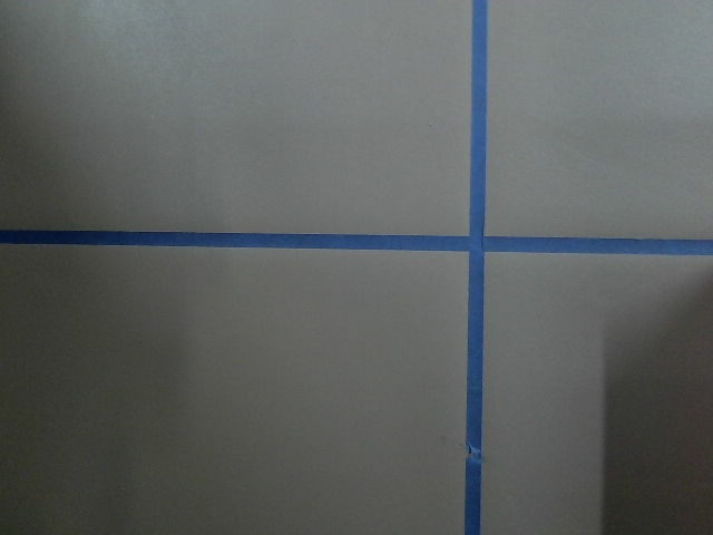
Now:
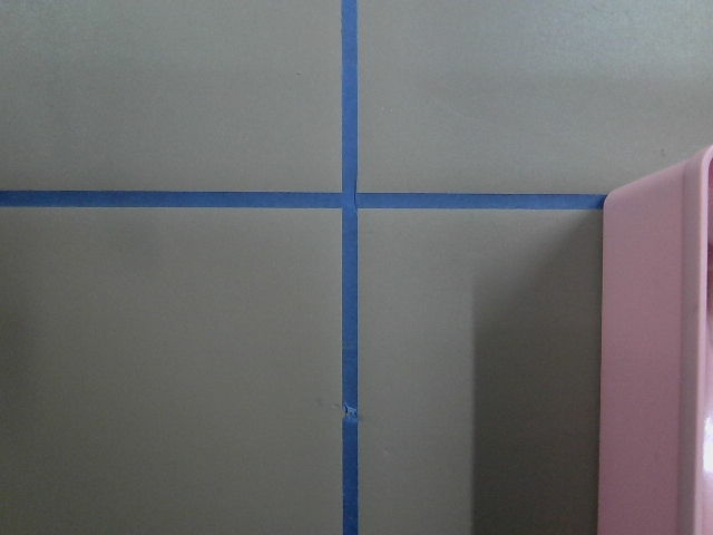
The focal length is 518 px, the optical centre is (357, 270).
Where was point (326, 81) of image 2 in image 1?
[457, 132]
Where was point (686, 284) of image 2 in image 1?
out of view
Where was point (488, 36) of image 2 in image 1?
[620, 83]
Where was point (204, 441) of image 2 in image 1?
[332, 469]
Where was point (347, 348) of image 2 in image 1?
[471, 388]
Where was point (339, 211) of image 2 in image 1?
[466, 254]
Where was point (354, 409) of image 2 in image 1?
[478, 450]
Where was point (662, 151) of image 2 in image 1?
out of view
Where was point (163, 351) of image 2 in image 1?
[298, 381]
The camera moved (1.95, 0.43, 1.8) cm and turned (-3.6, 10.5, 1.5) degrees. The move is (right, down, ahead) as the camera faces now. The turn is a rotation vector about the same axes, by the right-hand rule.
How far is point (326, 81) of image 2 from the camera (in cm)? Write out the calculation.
Same point in image 1: (457, 132)
Lens distortion: small
Without the rotation = (457, 132) rotated by (3.6, -10.5, -1.5) degrees = (358, 98)
Parallax in x = 358 - 326 = 32 px
Pixels from centre = 358 - 357 = 1 px
Depth = (focal length * move right - pixels from centre * move ahead) / parallax = (518 * 1.95 - 1 * 1.8) / 32 = (1010.1 - 1.8) / 32 = 1008.3 / 32 = 31.5 cm
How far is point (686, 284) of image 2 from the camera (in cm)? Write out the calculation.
Same point in image 1: out of view, so can't triangulate
Depth by eye: about 24.1 cm
